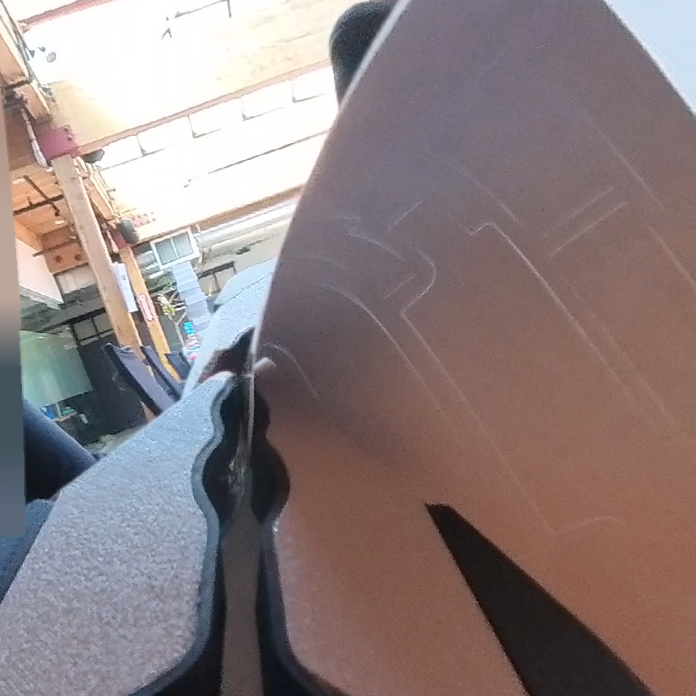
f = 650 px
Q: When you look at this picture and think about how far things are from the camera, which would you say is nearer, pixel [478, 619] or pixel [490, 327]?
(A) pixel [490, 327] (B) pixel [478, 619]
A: B
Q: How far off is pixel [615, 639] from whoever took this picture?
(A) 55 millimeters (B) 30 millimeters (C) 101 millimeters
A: C
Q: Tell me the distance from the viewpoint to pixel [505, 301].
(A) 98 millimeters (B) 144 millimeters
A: A
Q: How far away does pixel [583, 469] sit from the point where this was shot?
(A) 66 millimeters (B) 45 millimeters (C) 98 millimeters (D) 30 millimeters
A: C
